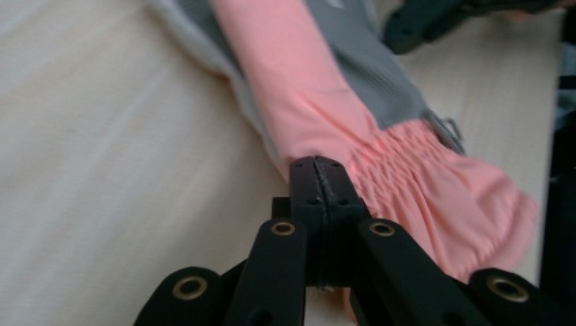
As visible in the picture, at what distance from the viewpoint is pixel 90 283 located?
10.9 cm

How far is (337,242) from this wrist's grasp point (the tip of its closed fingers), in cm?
3.7

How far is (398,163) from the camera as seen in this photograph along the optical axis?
0.132 metres

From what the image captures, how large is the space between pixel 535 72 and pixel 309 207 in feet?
0.794

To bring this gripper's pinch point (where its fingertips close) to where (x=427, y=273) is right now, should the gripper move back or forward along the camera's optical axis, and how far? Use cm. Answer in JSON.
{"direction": "back", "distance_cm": 5.6}

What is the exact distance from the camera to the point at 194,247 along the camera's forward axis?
122 millimetres

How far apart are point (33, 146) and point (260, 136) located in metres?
0.092

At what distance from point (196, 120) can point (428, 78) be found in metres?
0.146

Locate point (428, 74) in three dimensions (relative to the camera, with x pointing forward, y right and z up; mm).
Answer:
(189, 90, 57)

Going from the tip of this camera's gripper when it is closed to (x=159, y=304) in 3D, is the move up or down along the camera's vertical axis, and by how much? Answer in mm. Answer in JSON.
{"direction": "down", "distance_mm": 18}

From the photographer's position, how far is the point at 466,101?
19.2 centimetres

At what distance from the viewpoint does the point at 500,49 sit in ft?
0.714

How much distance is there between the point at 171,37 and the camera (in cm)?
14.7

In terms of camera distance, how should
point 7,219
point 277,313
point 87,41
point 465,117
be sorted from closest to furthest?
1. point 277,313
2. point 7,219
3. point 87,41
4. point 465,117

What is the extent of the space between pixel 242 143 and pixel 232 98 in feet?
0.083

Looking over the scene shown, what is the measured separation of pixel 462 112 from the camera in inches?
7.39

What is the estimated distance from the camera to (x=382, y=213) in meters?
0.119

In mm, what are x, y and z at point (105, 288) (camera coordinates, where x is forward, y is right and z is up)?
(110, -69, -47)

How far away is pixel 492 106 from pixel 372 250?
18.7cm

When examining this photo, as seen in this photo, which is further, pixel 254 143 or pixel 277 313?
pixel 254 143

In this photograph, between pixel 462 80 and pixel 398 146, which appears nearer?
pixel 398 146

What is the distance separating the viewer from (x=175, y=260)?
0.119 meters

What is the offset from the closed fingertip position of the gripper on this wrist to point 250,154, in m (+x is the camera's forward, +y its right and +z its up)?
(0.018, -0.026, 0.012)

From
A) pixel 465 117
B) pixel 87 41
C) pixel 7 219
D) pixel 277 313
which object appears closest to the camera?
pixel 277 313

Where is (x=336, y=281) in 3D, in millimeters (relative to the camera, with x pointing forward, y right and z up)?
(81, 13, -33)

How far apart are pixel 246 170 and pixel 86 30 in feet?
0.336
